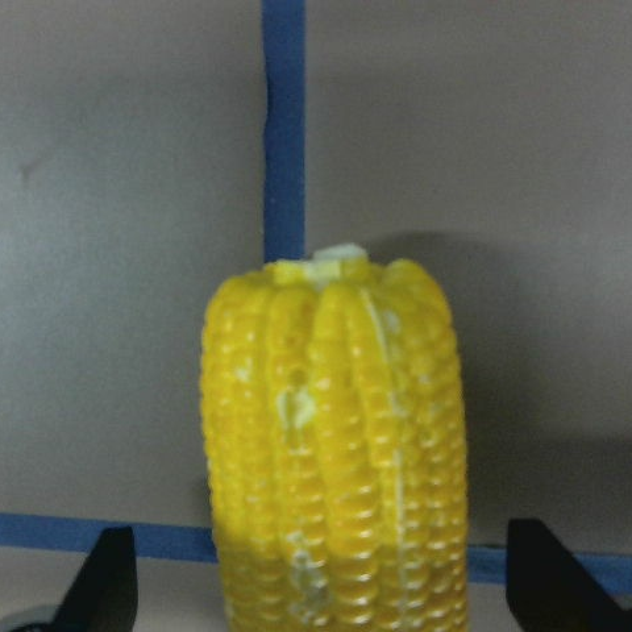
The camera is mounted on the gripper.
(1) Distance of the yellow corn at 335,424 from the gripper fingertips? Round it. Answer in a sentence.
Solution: I estimate 7 centimetres.
